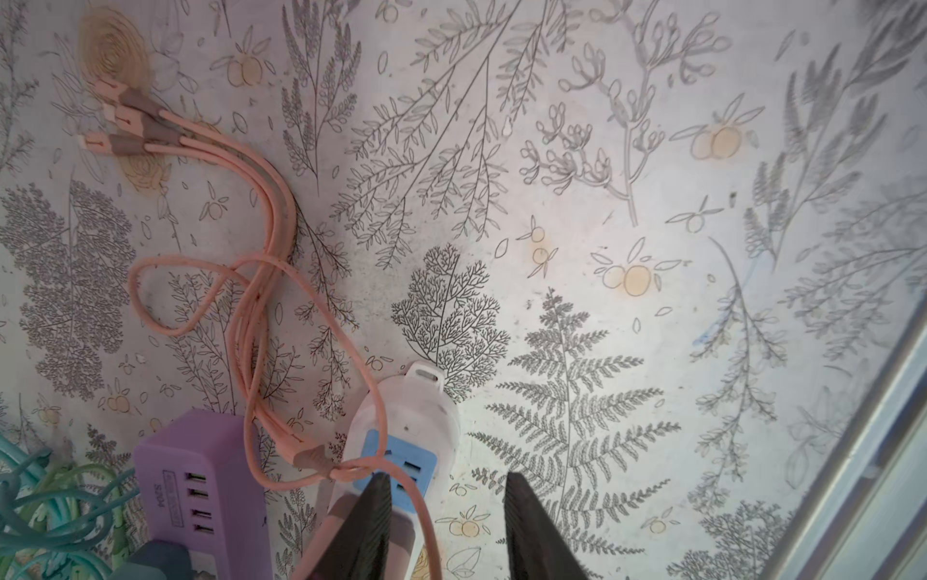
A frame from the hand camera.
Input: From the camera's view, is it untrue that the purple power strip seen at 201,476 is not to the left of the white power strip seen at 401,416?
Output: Yes
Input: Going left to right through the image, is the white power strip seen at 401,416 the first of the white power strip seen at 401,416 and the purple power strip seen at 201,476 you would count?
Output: No
